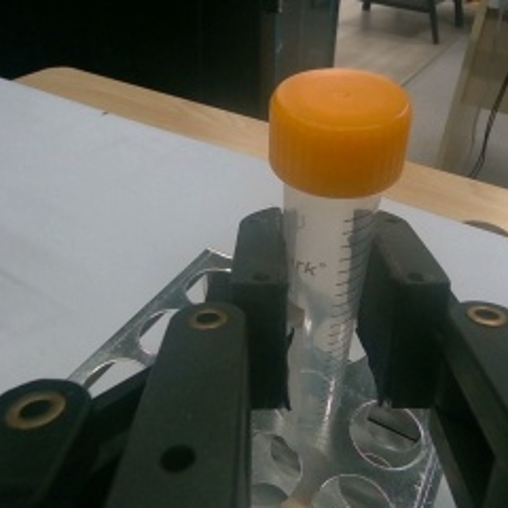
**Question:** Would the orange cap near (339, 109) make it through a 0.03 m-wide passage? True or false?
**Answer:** true

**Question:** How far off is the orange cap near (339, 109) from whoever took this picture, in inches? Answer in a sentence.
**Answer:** The orange cap near (339, 109) appears at a camera distance of 2 in.

